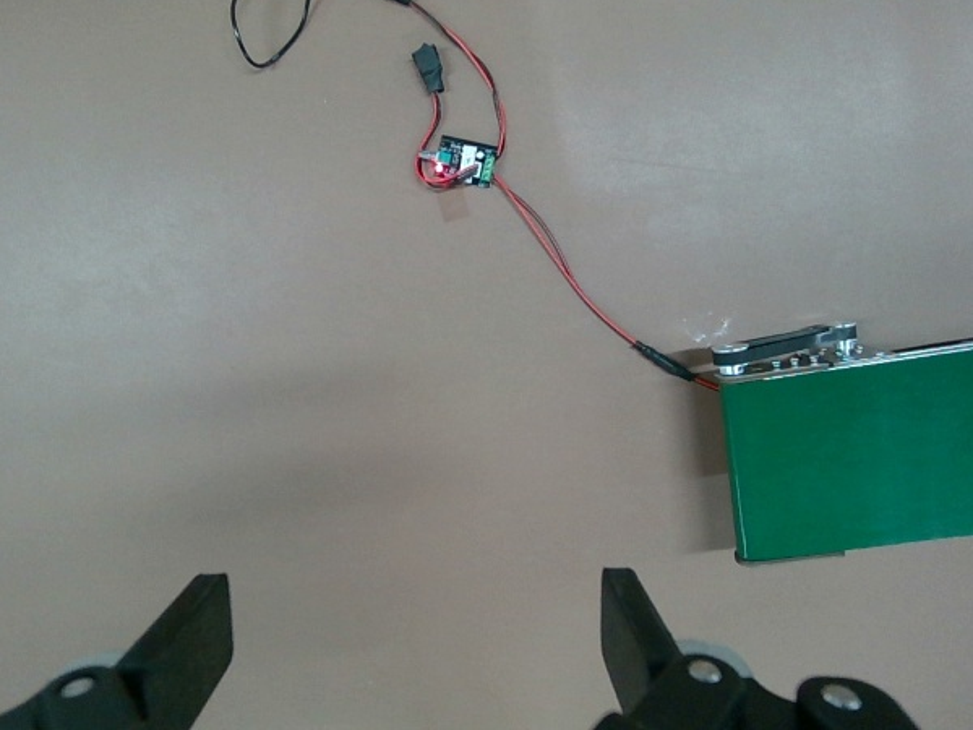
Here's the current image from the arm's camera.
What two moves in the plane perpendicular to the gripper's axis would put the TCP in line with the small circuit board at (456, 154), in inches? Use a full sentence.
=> The in-plane displacement from the gripper axis to the small circuit board at (456, 154) amounts to 0.3 inches to the right and 7.6 inches up.
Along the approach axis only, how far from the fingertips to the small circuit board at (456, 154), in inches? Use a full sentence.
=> The gripper's remaining advance to be level with the small circuit board at (456, 154) is 15.1 inches.
